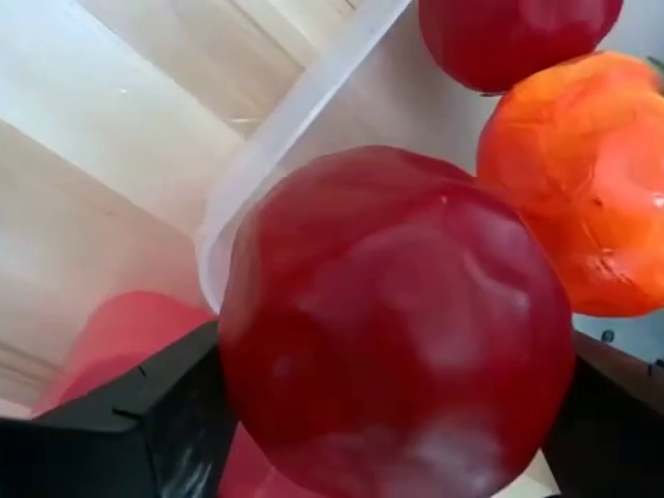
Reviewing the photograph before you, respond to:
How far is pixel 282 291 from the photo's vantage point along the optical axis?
69 millimetres

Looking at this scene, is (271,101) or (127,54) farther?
(271,101)

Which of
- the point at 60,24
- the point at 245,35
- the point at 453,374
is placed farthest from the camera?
the point at 245,35

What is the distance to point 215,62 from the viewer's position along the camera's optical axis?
0.526 ft

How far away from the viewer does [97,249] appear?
0.534 ft

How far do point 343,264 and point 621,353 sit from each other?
0.174 ft

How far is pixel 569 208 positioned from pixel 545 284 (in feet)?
0.179

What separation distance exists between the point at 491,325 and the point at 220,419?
5.3cm

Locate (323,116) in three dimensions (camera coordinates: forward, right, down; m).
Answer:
(0.181, -0.004, -0.053)

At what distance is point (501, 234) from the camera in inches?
2.70

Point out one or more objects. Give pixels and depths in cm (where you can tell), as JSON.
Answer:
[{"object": "orange pepper", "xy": [607, 174], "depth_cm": 10.9}, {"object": "clear basket", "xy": [289, 125]}, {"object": "red basket", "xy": [125, 345]}, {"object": "red tomato", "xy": [393, 332], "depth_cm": 6.5}]

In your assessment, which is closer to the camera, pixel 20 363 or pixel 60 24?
pixel 60 24

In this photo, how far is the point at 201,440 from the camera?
7.7 cm

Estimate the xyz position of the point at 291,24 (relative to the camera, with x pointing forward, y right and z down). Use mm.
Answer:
(167, -15, -83)

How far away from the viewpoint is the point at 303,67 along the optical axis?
17.3 centimetres

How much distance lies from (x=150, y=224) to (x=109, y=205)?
1.5 centimetres

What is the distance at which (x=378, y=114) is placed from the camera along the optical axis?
19.0 centimetres

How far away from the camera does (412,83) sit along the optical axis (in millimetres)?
192
